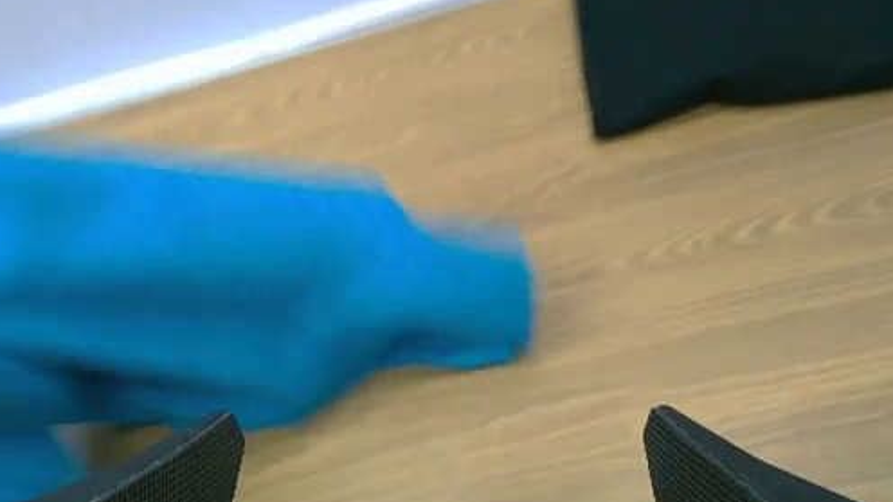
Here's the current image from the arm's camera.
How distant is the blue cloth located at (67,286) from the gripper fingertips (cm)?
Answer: 23.6
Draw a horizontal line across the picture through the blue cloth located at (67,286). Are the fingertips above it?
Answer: no
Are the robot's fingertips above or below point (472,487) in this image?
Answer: above
